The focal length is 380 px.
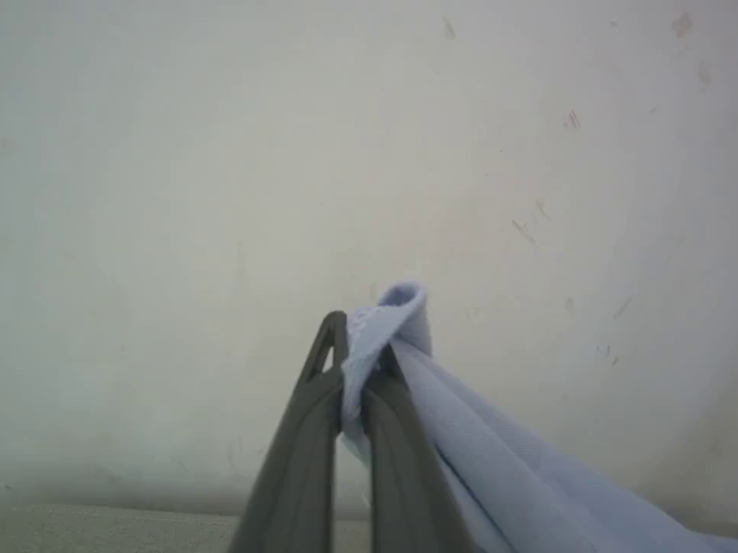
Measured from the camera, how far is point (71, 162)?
29.2 centimetres

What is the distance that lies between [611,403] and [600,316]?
13.3 centimetres

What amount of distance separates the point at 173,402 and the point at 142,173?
252 millimetres

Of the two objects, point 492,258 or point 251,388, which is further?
point 251,388

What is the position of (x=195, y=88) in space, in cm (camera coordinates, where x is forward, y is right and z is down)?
(27.4, -12.9, -14.0)

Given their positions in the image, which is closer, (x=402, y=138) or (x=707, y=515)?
(x=402, y=138)

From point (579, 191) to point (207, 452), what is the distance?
1.611ft

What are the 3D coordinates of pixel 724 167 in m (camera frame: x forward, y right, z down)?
(0.326, 0.318, -0.097)

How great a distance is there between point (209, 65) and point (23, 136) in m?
0.161

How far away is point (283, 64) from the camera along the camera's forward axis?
0.892 feet

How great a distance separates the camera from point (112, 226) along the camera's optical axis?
1.047 feet

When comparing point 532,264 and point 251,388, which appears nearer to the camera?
point 532,264

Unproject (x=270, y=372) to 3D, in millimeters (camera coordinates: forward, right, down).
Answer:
(400, -104, 101)

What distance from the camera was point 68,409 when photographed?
415mm

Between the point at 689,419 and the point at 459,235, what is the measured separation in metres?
0.411

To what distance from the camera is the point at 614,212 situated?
13.31 inches

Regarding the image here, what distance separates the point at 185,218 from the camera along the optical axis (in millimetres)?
319

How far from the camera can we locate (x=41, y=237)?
32.0cm

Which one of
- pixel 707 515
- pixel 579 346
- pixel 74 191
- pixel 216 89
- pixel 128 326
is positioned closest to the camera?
pixel 216 89

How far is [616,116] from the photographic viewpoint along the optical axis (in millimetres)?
302

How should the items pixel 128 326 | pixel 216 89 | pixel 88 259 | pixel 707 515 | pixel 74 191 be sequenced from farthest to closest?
pixel 707 515 > pixel 128 326 > pixel 88 259 > pixel 74 191 > pixel 216 89

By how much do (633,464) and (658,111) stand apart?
1.483ft

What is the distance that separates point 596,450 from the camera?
485 mm
